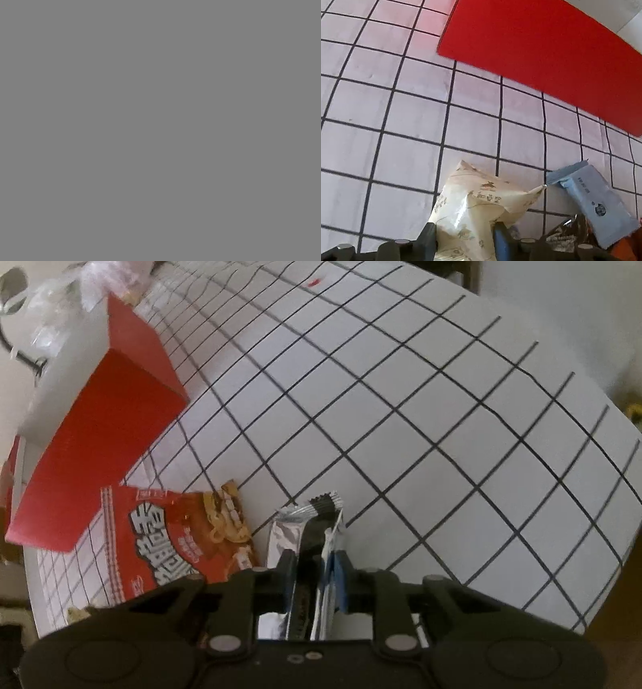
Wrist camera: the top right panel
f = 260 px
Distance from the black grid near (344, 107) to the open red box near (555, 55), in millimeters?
176 millimeters
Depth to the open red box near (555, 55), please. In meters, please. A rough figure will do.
0.21 meters
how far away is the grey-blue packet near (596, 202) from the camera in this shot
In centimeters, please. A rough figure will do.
20 centimeters
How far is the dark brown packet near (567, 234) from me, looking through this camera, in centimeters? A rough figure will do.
17 centimeters
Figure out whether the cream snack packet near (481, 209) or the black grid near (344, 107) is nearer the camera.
The cream snack packet
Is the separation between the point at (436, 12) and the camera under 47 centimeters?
Yes
